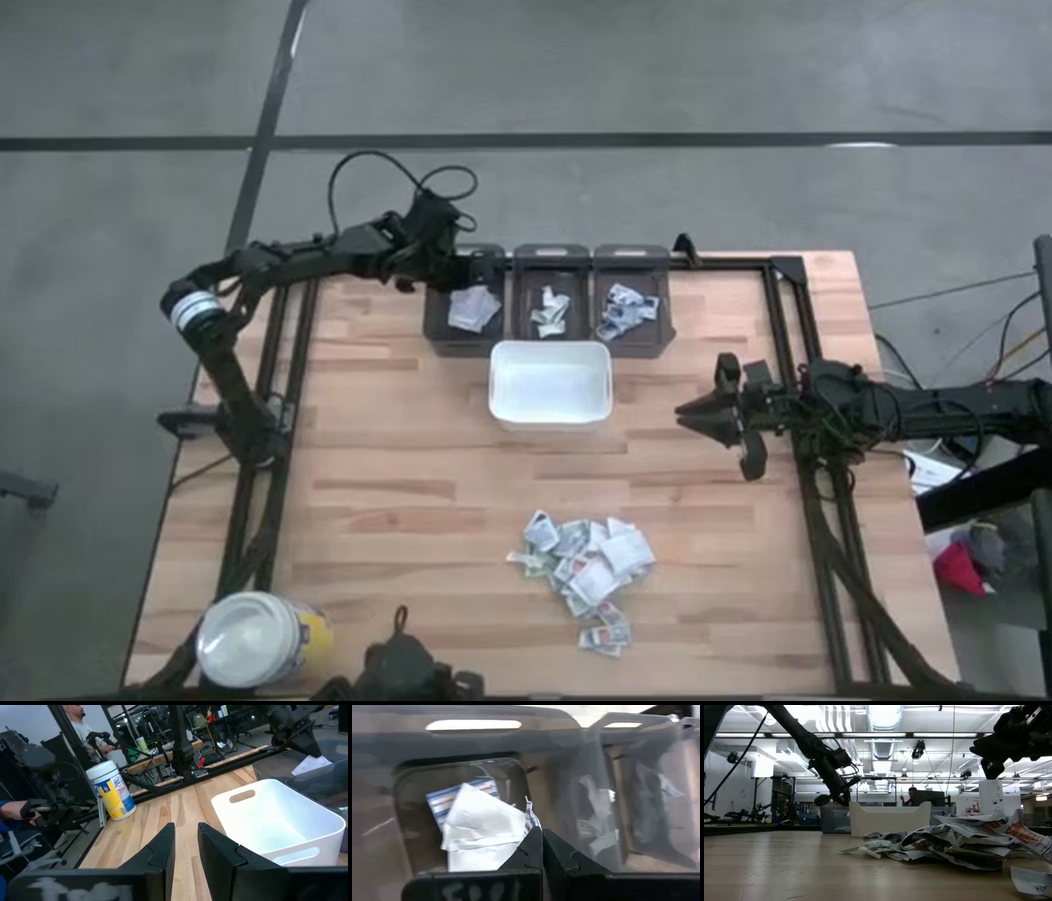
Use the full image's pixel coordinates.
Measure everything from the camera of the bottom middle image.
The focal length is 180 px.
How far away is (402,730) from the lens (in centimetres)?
9.1

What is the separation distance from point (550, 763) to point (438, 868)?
0.505 ft

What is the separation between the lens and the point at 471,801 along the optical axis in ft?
0.487

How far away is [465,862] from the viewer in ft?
0.475

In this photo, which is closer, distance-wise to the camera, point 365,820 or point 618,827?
point 365,820

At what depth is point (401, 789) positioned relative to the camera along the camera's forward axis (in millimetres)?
135

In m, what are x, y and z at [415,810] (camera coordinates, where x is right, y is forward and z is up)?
(-0.089, 0.139, -0.005)

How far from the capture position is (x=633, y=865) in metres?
0.258

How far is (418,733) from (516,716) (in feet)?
0.190

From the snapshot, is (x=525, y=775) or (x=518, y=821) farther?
(x=525, y=775)

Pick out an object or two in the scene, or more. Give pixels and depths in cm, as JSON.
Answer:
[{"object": "white packet", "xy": [480, 828], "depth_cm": 14.9}]

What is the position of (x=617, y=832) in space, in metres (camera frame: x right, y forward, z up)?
(0.131, 0.255, -0.041)

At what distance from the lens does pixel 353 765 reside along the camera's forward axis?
12.0cm

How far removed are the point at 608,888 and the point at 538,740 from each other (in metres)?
0.135

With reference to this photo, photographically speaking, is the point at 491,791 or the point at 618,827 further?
the point at 618,827

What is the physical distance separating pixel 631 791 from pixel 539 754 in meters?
0.161

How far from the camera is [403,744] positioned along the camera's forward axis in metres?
0.106

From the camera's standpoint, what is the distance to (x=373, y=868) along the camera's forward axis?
0.126 metres
